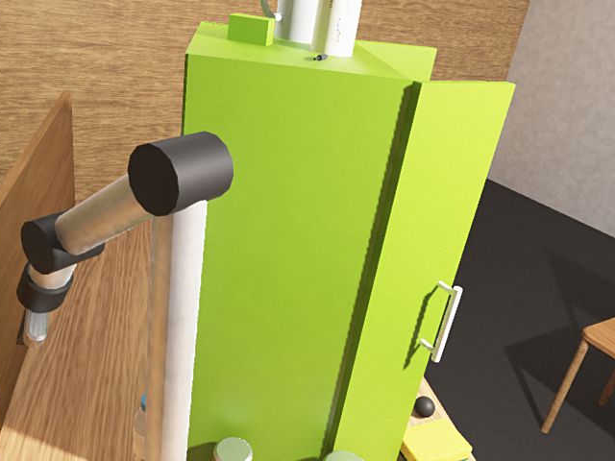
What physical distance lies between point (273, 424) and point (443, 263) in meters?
0.326

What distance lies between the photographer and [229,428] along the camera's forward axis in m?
0.762

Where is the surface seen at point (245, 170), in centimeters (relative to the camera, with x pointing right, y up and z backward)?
(-6.8, 6.6, -59.4)

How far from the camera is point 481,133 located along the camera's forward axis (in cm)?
66.0

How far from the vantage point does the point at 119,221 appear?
516 mm

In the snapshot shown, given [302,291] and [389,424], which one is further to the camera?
[389,424]

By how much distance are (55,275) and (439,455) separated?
681 mm

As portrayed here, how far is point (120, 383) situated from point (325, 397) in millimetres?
439

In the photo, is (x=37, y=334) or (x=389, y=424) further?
(x=389, y=424)

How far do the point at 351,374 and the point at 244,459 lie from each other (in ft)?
0.598

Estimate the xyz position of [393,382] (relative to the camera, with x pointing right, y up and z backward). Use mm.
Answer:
(125, -222, -804)

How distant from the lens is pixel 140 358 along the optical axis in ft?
3.460

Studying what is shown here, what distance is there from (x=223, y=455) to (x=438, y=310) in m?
0.358

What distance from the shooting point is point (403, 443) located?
3.086 feet

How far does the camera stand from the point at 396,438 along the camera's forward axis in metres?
0.887

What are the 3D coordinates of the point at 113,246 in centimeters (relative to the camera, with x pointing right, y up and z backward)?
(-52.0, -4.3, -142.8)

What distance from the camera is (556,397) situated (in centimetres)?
205.3

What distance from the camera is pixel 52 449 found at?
0.833 meters

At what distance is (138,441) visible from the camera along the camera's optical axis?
803mm

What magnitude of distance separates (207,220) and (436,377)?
1.914 metres
